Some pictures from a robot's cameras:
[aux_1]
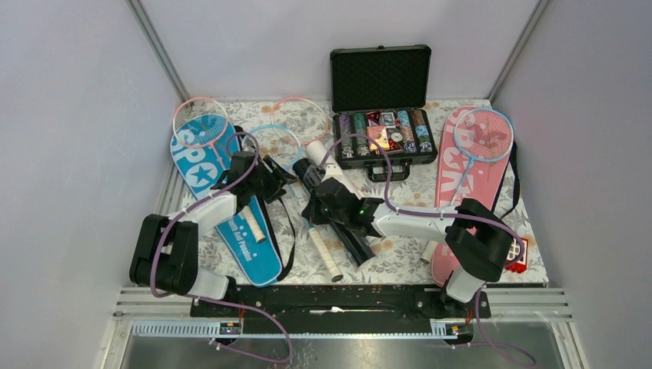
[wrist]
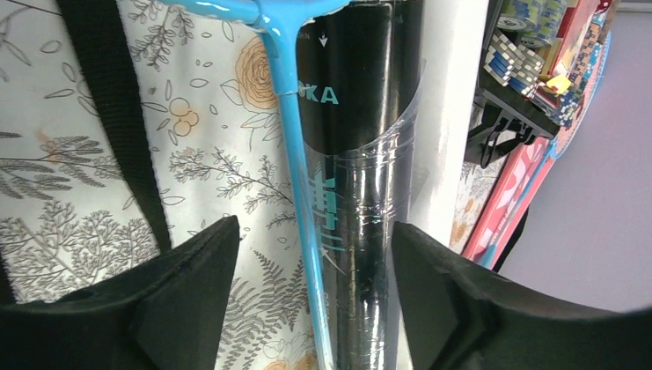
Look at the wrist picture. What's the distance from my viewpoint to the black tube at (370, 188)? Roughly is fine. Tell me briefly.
It's about 20 centimetres away.
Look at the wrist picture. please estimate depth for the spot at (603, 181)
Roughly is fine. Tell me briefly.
Maybe 72 centimetres.
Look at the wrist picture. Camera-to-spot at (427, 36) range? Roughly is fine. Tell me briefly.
It's about 21 centimetres away.
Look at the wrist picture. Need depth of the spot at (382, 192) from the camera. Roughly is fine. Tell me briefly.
It's about 20 centimetres away.
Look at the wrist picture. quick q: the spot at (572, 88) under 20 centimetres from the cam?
no
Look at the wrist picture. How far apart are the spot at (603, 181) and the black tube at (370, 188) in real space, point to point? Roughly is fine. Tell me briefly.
Around 73 centimetres.
